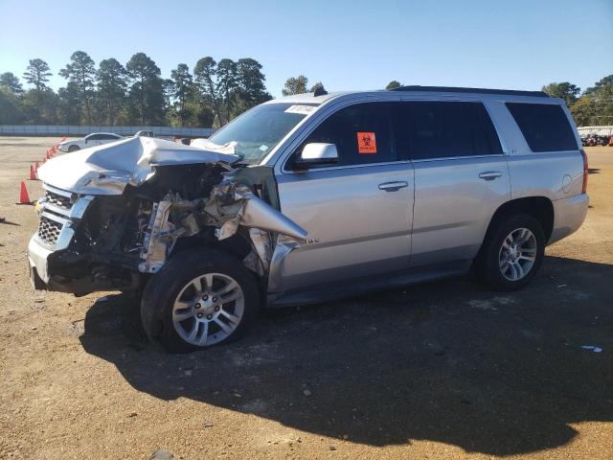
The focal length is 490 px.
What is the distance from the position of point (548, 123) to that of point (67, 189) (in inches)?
192

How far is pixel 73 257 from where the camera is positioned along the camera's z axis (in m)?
3.49

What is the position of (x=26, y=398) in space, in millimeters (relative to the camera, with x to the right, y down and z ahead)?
(-1788, 1073, 3154)

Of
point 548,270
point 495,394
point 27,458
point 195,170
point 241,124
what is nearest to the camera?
point 27,458

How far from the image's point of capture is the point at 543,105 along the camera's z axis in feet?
18.0

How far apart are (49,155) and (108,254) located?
83.2ft

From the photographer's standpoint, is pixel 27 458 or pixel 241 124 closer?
pixel 27 458

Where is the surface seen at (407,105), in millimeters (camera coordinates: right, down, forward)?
(944, -1159, 4617)

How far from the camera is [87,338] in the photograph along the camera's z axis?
402cm

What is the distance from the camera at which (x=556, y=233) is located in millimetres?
5516

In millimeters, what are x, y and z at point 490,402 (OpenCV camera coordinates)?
(1175, 1101, 3148)

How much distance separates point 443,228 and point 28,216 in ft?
25.4

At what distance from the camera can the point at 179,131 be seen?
220ft

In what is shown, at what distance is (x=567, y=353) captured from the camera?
3.89 m

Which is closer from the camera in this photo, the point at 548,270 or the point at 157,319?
the point at 157,319

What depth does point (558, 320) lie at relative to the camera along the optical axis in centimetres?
455

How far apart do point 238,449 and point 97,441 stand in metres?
0.79

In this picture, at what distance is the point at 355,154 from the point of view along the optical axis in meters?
4.26

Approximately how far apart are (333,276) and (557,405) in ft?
6.31

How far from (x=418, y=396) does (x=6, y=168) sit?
21125 millimetres

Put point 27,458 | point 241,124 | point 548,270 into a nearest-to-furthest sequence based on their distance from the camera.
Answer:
1. point 27,458
2. point 241,124
3. point 548,270

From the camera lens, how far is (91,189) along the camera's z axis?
11.4ft

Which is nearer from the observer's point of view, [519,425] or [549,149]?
[519,425]
